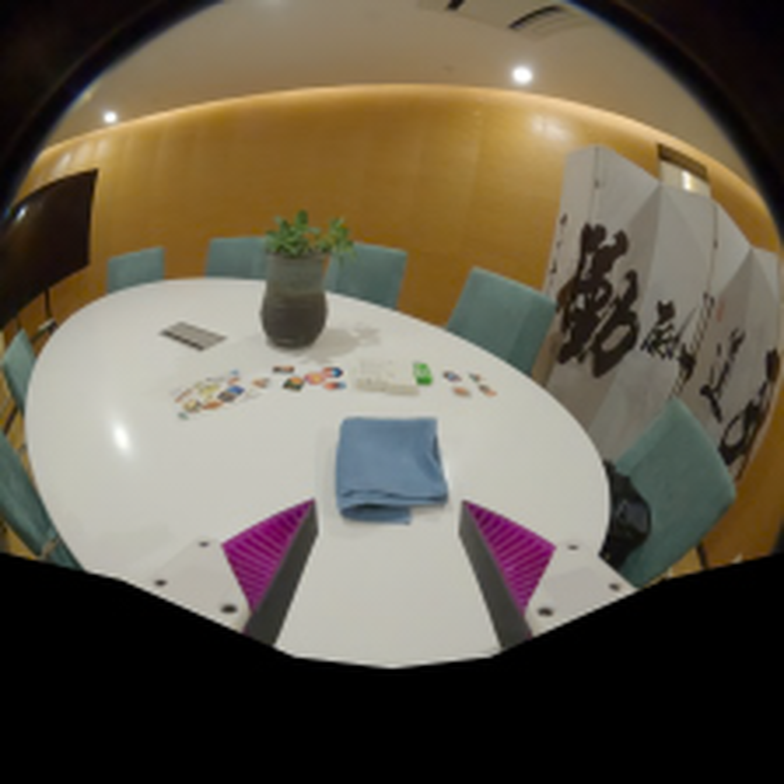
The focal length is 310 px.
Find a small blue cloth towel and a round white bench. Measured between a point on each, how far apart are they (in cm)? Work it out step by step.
Small blue cloth towel: at (390, 463), depth ≈ 50.8 cm
Round white bench: at (141, 439), depth ≈ 46.1 cm
Offset in the image plane ≈ 51.3 cm
Depth offset = 50.8 - 46.1 = 4.7 cm
Distance = √(offset in the image plane² + depth offset²) = √(51.3² + 4.7²) = 51.5 cm
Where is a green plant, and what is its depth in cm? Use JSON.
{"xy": [299, 288], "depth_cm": 77.5}
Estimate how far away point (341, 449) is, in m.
0.500
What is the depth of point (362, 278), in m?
1.734
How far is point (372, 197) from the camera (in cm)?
257.4
